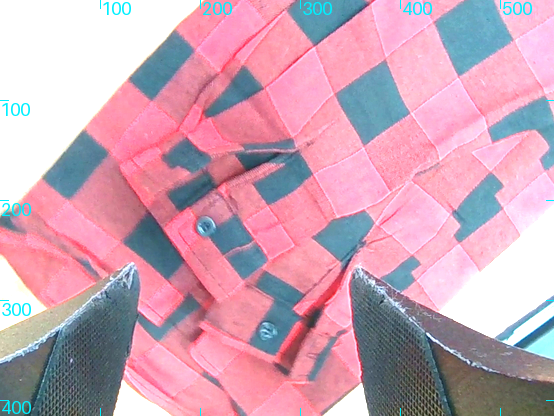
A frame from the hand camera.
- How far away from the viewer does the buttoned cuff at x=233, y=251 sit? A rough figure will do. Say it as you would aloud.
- Twenty-eight centimetres.
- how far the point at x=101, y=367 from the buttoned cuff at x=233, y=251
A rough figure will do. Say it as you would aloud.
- Seventeen centimetres.
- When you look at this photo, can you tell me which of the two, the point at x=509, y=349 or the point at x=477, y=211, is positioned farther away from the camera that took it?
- The point at x=477, y=211.
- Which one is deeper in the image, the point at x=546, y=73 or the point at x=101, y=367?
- The point at x=546, y=73.
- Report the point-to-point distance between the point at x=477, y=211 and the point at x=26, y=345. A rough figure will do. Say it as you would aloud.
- Thirty-one centimetres.
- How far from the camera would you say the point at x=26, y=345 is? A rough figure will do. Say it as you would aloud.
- Eight centimetres.
